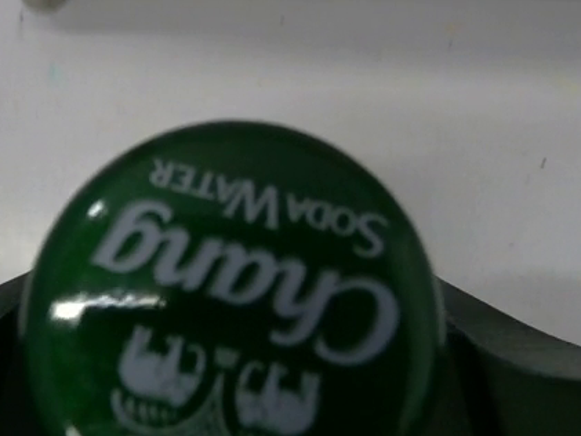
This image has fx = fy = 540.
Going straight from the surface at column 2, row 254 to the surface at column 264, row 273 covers 209 millimeters.
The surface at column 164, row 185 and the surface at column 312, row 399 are 34 millimeters apart.
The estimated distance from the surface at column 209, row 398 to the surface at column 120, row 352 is 12 millimeters.
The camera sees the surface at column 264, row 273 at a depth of 72 millimeters.
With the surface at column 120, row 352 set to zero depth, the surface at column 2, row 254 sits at 170 millimeters.
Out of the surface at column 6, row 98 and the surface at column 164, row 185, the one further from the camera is the surface at column 6, row 98.
